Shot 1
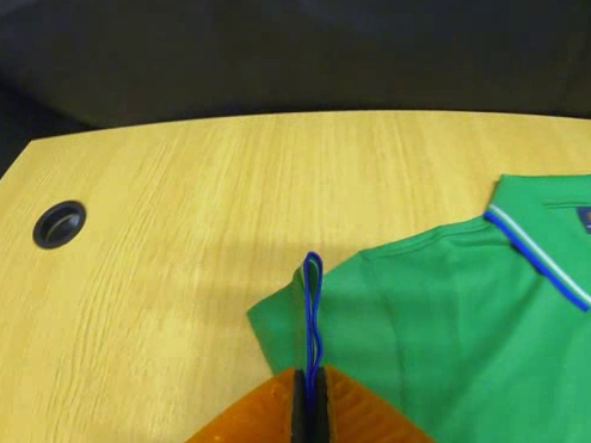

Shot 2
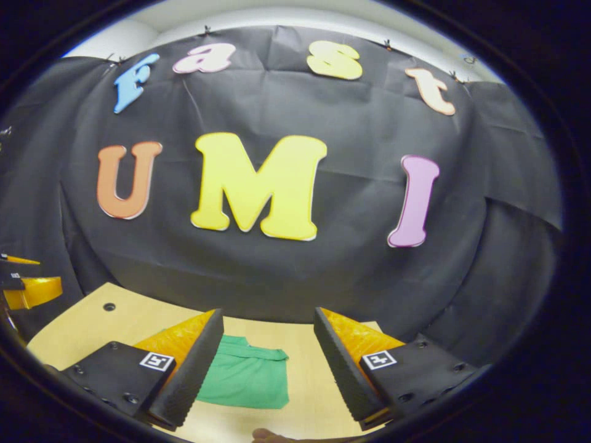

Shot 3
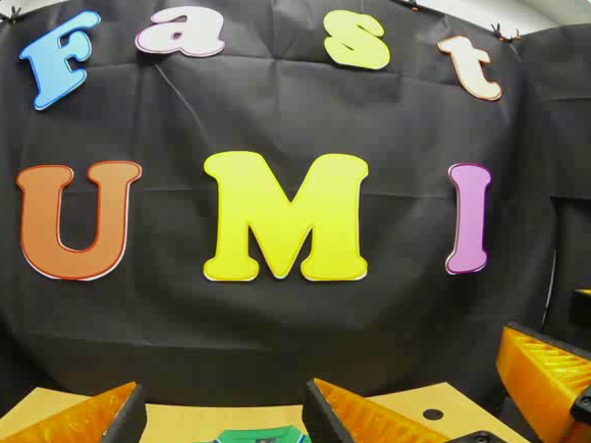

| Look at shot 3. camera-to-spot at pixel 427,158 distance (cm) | 77.8 |
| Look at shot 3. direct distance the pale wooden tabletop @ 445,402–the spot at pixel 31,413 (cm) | 95.5 |
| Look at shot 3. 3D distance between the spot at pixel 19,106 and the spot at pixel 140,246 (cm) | 55.6 |
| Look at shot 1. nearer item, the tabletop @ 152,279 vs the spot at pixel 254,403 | spot at pixel 254,403 |
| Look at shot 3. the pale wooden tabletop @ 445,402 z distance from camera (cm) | 61.7 |
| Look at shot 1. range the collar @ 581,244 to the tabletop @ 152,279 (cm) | 28.9 |
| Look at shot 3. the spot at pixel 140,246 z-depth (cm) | 61.0 |
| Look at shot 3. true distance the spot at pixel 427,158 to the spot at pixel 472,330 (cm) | 51.4 |
